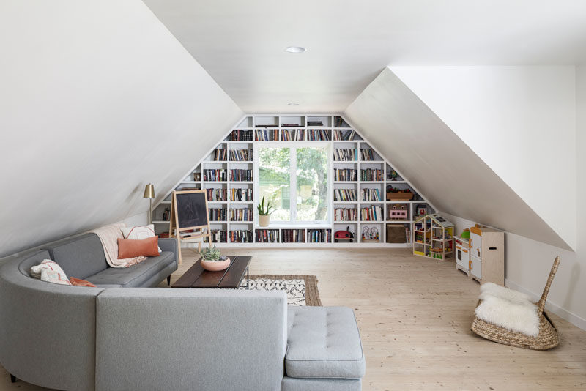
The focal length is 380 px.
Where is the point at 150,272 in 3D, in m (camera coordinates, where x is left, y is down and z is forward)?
(1.49, 0.81, 3.95)

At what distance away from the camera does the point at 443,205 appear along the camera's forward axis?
612 cm

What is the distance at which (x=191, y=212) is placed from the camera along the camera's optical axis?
6.17 m

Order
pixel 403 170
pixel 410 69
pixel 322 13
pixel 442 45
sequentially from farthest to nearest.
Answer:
pixel 403 170, pixel 410 69, pixel 442 45, pixel 322 13

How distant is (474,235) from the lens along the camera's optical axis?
4715 millimetres

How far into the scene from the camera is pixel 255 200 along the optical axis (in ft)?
22.5

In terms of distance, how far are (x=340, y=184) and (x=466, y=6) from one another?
4.82m

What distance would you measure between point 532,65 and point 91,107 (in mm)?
3723

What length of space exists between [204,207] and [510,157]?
4573 millimetres

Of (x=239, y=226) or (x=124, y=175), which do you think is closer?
(x=124, y=175)

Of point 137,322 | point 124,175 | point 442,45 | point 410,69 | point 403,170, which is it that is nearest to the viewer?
point 137,322

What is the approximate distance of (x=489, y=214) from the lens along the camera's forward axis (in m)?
4.46

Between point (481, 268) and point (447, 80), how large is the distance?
2310mm

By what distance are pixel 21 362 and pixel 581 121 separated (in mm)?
4598

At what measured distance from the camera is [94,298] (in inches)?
82.3

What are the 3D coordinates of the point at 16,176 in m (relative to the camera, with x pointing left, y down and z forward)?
(1.91, -0.13, 2.60)

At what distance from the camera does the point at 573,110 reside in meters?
3.40

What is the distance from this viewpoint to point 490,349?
294 centimetres

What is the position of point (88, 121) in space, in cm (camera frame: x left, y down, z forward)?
(150, -54, 277)

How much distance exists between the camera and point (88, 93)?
2.50 metres

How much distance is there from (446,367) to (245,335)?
156 cm

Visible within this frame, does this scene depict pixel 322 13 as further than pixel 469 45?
No
